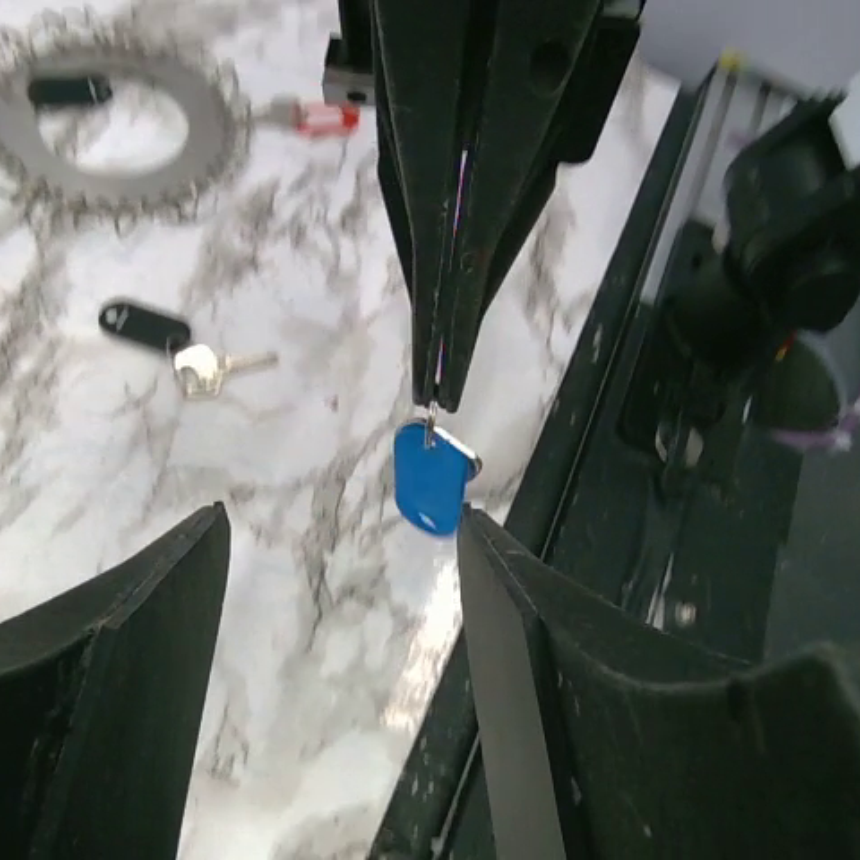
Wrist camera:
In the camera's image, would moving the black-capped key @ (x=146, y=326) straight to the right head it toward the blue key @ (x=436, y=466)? yes
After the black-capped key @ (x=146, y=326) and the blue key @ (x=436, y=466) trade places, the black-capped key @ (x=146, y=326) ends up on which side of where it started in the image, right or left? right
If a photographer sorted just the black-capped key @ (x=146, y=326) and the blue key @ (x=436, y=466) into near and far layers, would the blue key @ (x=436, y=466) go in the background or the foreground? the foreground
